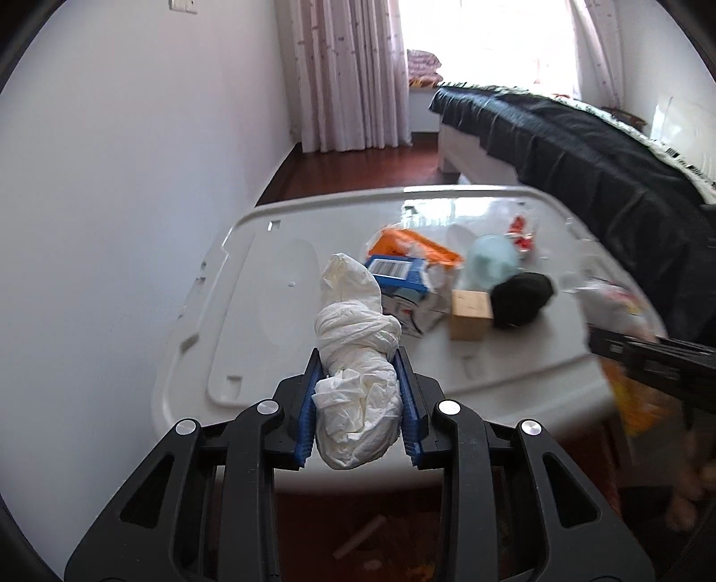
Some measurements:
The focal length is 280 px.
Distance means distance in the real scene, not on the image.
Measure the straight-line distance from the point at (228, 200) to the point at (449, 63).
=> 199.8cm
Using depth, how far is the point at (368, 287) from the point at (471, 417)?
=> 7.7cm
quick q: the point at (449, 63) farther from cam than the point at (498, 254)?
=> Yes
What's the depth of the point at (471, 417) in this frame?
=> 7.0cm
